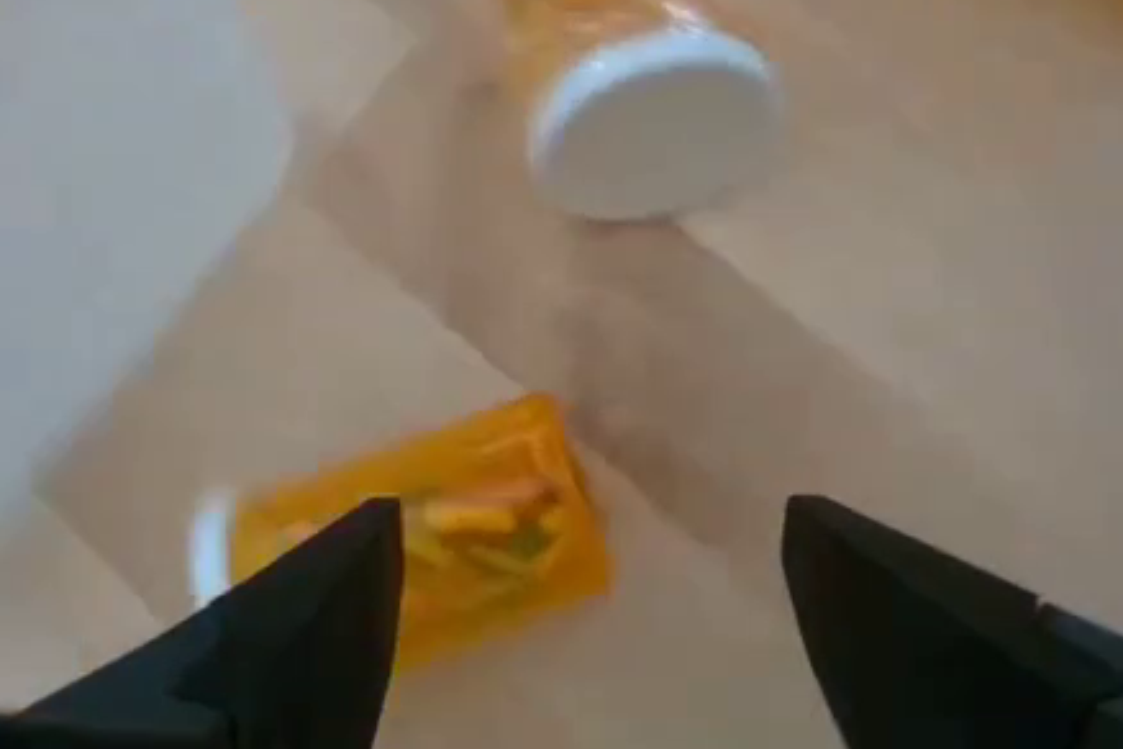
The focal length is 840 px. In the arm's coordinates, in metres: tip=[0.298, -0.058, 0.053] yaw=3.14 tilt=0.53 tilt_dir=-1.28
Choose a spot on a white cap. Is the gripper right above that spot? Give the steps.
White cap: pixel (657, 116)
Spot straight below the gripper: (624, 539)
Offset right in the picture ~ 0.009 m
Offset up in the picture ~ 0.073 m
Picture right, in the arm's axes = (cos(yaw), sin(yaw)) = (cos(3.14), sin(3.14)) = (-1.000, 0.002)
Picture up, in the arm's axes = (-sin(yaw), cos(yaw)) = (-0.002, -1.000)
Move = offset right * picture right + offset up * picture up = 0.009 * (-1.000, 0.002) + 0.073 * (-0.002, -1.000) = (-0.009, -0.073) m
Target = tip + move = (0.298, -0.058) + (-0.009, -0.073) = (0.289, -0.131) m
Distance to move = sqrt((-0.009)**2 + (-0.073)**2) = 0.074 m
Lined up (within 0.02 m)? 0.074 >= 0.02, so no
